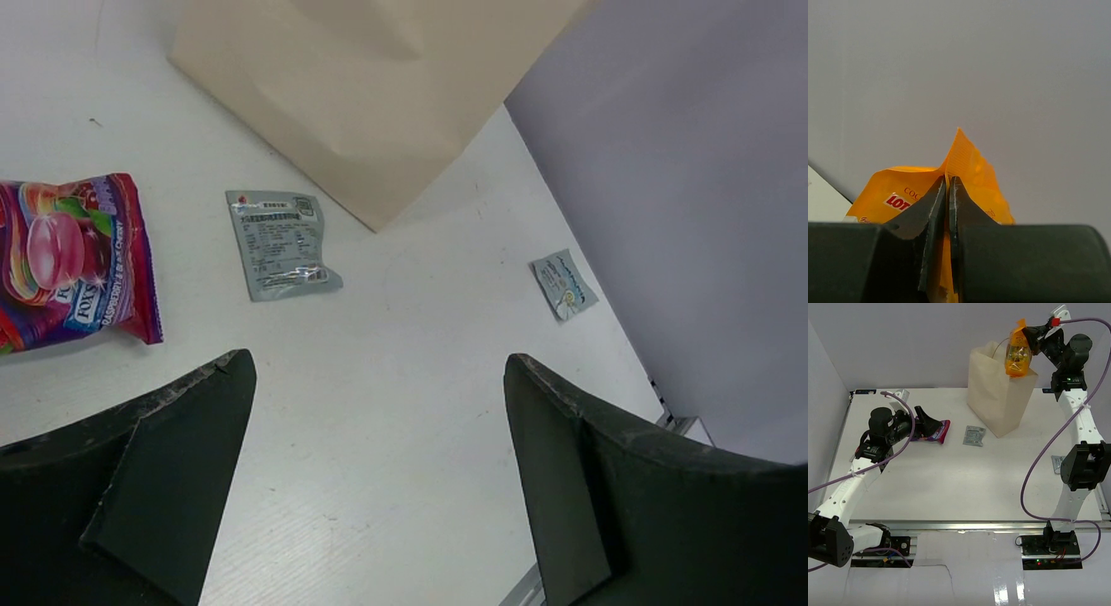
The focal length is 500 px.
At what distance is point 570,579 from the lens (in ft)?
0.308

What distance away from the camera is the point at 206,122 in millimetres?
458

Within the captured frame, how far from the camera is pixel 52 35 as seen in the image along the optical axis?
0.403 m

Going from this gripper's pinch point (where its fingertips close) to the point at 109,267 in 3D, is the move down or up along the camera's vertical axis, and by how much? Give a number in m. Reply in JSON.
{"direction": "up", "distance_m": 0.043}

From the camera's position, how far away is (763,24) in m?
0.581

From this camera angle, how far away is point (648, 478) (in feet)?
0.213

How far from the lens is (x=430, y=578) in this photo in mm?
428

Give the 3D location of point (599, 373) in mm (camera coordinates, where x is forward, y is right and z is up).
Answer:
(672, 278, -90)

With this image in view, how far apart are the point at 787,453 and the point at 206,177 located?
0.842 meters

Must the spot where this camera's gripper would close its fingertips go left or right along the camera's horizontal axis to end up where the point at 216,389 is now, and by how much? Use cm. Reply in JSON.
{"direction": "left", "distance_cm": 3.8}

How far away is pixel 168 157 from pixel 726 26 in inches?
26.22

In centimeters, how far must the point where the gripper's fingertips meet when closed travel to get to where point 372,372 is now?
32.1

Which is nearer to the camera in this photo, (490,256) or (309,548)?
(309,548)

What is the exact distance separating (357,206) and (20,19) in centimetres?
31.2

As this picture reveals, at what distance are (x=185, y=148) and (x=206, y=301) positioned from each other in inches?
5.68

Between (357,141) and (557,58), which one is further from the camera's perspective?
(557,58)

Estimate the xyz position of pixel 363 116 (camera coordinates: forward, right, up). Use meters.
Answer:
(0.429, -0.026, 0.166)

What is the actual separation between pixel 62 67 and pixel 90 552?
0.459 metres

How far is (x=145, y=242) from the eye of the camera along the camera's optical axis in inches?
14.33

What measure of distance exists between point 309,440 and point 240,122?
0.308m

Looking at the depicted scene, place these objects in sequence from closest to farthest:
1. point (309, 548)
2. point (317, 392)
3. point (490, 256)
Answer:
1. point (309, 548)
2. point (317, 392)
3. point (490, 256)

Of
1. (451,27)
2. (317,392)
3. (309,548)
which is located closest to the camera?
(451,27)

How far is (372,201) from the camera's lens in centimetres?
49.4

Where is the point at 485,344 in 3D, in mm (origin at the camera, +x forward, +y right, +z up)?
(565, 103, -41)

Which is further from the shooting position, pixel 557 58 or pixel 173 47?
pixel 557 58

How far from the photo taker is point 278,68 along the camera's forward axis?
0.423 meters

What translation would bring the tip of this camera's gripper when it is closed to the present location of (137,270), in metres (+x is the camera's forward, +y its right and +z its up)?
(0.198, -0.176, 0.043)
